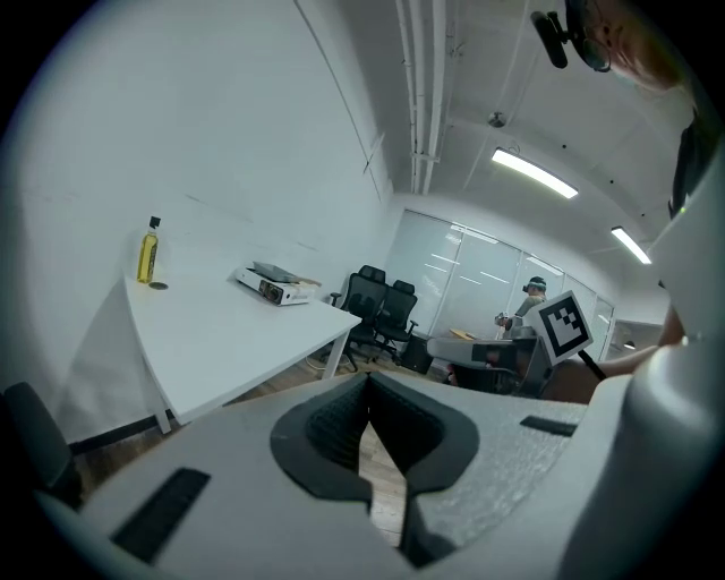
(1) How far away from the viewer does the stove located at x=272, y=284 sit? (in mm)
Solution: 695 millimetres.
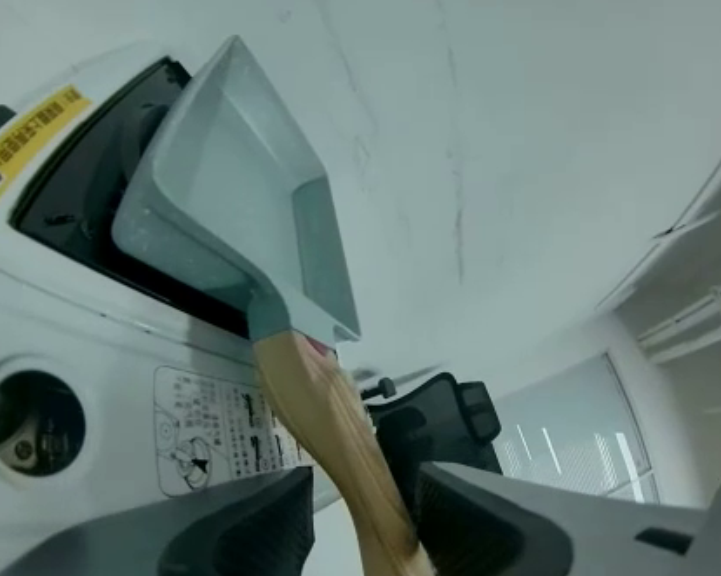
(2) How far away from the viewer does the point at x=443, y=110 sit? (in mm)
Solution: 306 millimetres.
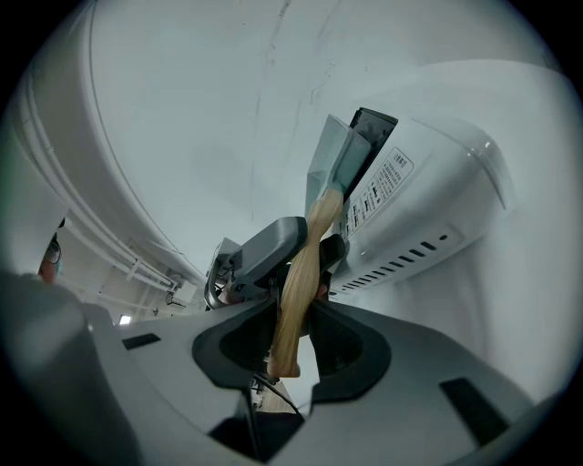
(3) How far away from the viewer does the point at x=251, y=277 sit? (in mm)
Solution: 123 millimetres.
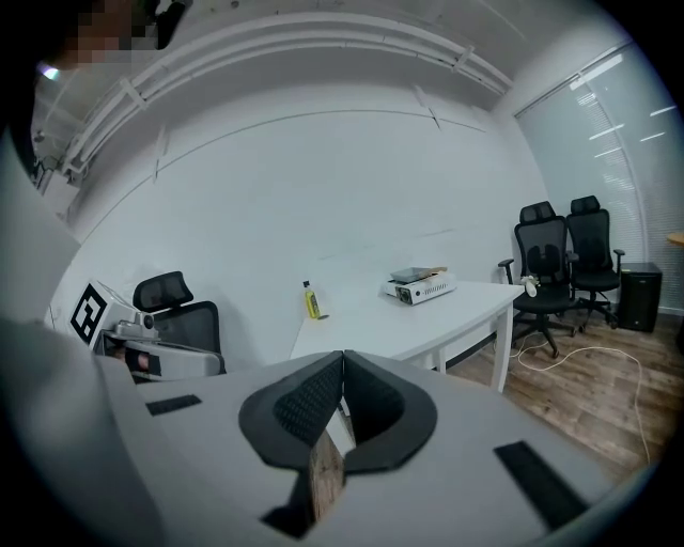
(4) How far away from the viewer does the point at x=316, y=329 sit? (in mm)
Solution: 694 millimetres.
